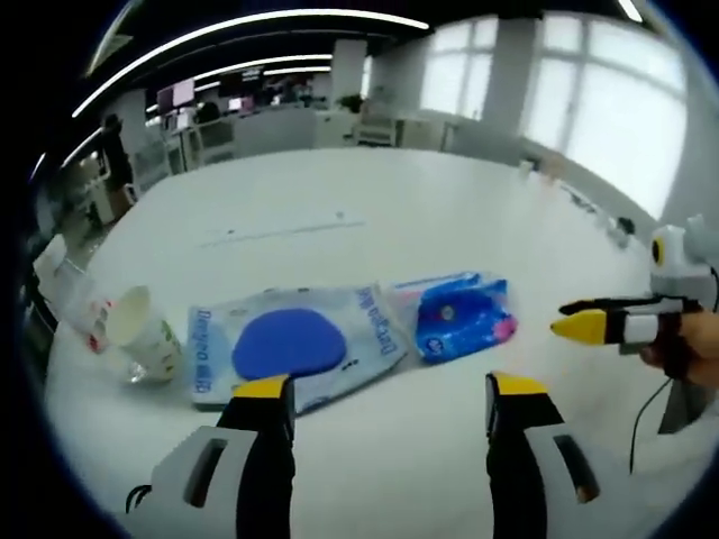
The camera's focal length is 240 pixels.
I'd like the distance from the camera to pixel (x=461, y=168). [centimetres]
78.4

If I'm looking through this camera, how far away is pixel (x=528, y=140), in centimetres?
178.9

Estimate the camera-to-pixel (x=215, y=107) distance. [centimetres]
190.3

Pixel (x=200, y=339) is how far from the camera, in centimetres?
17.7

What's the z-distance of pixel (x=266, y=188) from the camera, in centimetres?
49.5

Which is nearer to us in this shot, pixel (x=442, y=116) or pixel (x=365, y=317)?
pixel (x=365, y=317)

